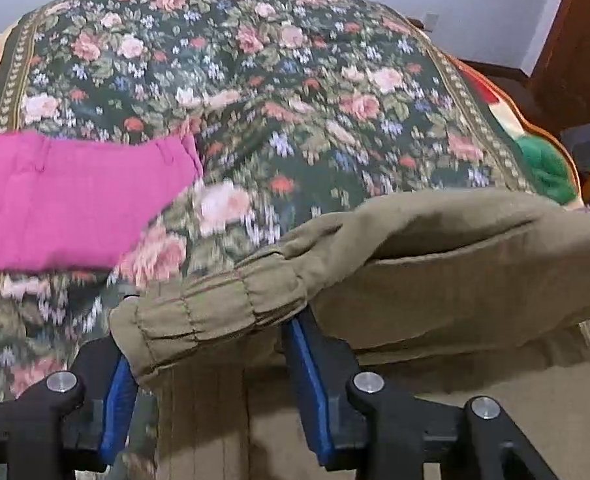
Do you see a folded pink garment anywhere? yes
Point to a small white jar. I don't see any small white jar in this image.
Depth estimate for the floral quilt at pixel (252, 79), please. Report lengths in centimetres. ~55.6 cm
